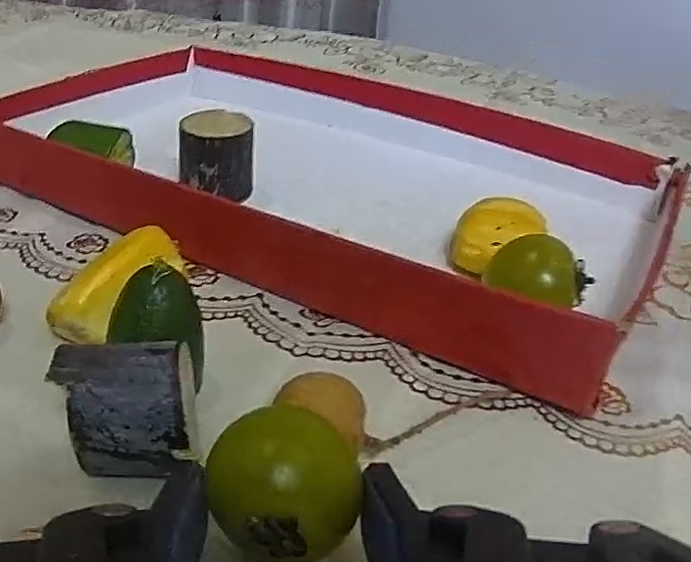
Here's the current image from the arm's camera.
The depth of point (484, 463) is 0.210 m.
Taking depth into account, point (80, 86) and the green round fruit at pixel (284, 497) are 0.339 m apart.
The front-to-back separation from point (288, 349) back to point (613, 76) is 0.912 m.
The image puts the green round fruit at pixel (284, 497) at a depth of 0.129 m.
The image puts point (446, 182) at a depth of 0.388 m.
